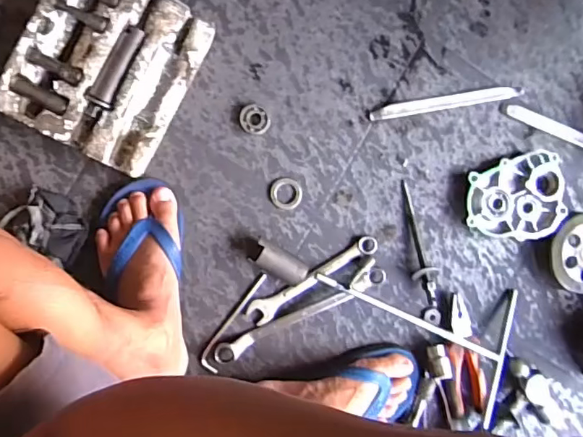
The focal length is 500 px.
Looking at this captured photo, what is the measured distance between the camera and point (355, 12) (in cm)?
69.0

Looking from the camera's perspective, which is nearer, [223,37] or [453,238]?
[223,37]

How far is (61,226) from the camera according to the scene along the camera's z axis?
59.2 centimetres

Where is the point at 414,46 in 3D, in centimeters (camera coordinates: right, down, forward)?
(16.8, -24.0, 70.8)

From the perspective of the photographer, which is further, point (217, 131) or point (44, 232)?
point (217, 131)

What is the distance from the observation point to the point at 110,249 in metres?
0.604

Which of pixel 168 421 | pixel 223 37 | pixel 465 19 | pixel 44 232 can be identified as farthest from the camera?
pixel 465 19

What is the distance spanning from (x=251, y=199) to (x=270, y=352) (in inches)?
8.26

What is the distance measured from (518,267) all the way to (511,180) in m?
0.127

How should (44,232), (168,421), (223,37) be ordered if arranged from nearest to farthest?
1. (168,421)
2. (44,232)
3. (223,37)

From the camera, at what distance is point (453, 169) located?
72.9 centimetres

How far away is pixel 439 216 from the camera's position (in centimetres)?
72.8

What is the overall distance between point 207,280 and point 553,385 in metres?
0.527

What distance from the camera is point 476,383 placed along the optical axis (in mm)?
740

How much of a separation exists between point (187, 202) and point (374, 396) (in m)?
0.344

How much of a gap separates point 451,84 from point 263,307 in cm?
40.6

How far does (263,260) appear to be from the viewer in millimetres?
649

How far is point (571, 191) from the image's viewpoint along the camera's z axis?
2.515 feet

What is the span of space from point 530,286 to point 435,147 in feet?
0.820

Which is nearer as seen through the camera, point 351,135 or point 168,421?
point 168,421

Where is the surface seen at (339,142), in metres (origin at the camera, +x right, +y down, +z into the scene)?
(0.063, -0.105, 0.693)

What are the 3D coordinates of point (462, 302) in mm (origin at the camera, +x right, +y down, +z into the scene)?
(235, 115, 727)

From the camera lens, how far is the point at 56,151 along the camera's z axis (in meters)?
0.614
